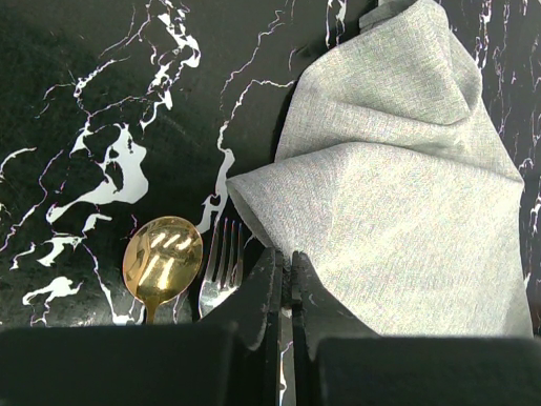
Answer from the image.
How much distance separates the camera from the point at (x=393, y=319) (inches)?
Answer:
12.7 in, roughly.
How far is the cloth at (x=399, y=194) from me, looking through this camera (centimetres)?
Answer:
It's 30.5 cm away.
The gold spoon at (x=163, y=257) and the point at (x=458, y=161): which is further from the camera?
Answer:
The point at (x=458, y=161) is deeper.
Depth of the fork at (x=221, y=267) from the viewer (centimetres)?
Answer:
The depth is 24.0 cm.
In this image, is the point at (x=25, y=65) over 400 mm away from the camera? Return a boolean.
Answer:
false
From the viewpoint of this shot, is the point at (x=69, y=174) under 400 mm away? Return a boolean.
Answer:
true
